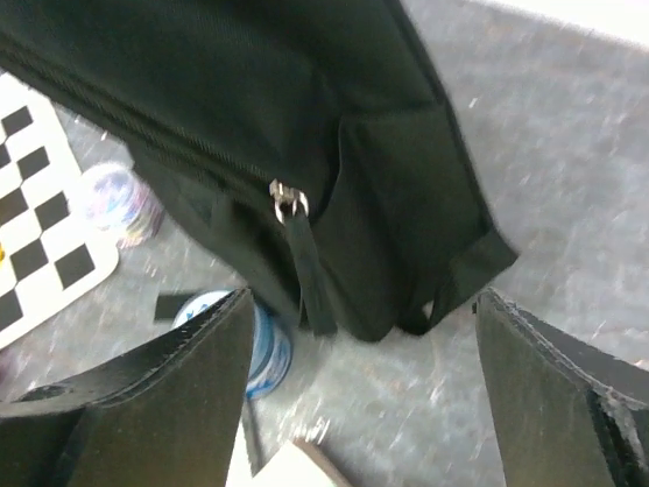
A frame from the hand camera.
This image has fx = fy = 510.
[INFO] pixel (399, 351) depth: 0.38 m
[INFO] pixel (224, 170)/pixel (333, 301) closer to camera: Pixel (224, 170)
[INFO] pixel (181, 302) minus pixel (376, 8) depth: 0.27 m
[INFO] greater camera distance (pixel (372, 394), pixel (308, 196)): Pixel (372, 394)
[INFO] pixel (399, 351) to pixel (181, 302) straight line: 0.19 m
